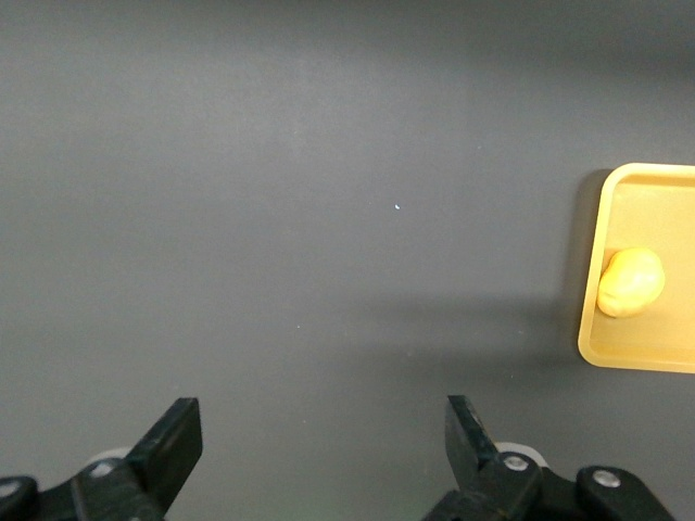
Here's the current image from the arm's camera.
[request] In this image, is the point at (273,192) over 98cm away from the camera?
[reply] no
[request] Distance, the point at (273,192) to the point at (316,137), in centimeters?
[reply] Roughly 9.3cm in a straight line.
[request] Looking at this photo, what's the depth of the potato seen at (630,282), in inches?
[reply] I'd estimate 20.0in.
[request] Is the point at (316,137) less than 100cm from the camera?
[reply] yes
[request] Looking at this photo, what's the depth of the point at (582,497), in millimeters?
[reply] 95mm, roughly.
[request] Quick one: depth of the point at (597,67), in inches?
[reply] Its depth is about 20.4in.
